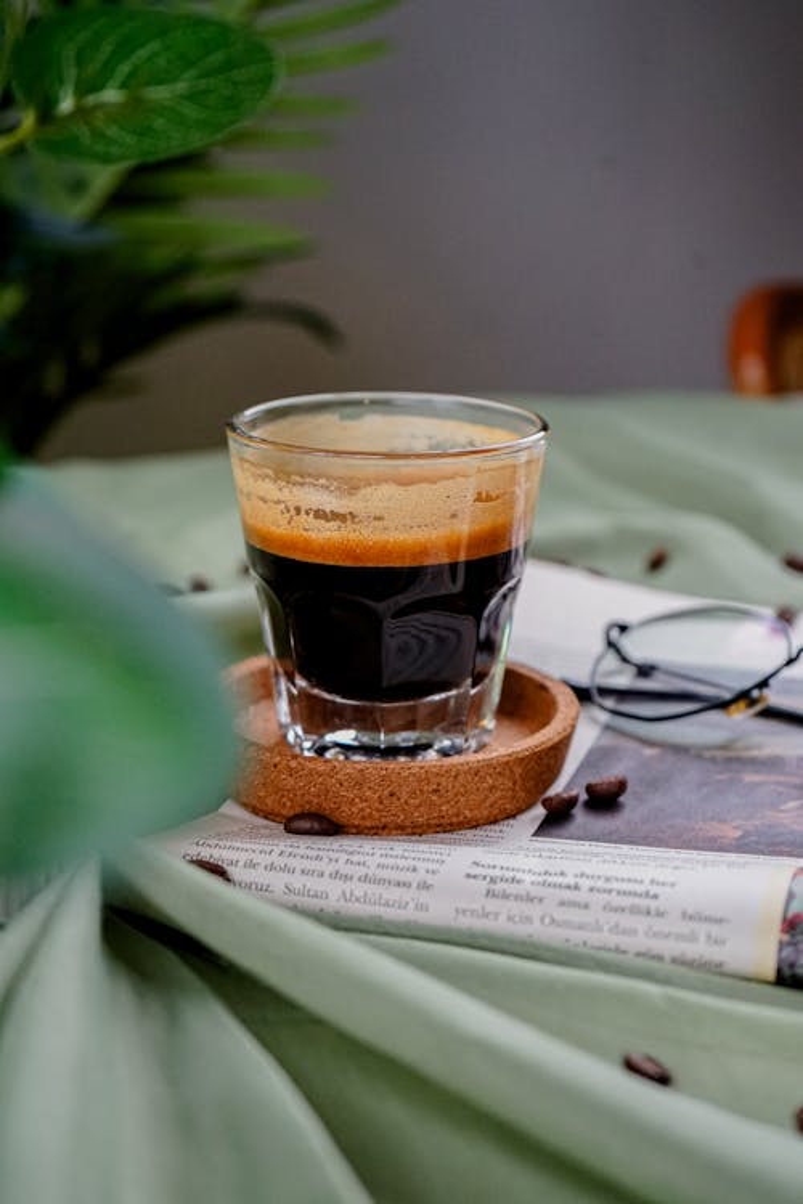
### Pick the farther one: the brown foam layer @ (386, 508) or the eyeglass lens @ (688, 660).
the eyeglass lens

### Can you tell if the dark coffee is more than 600 millimetres away from the camera? Return a boolean.
false

### What's the depth to the glass of espresso @ (386, 564)? No need to be exact.
around 446 millimetres

### Given the glass rim and the round cork coaster @ (405, 782), return the one closer to the camera.
the round cork coaster

### how far is it the eyeglass lens @ (688, 660) to the dark coffee @ (389, 620)
No need to be exact.
around 117 millimetres

### Which is more close to camera, the spot at (55, 108) or the spot at (495, 1029)?
the spot at (495, 1029)

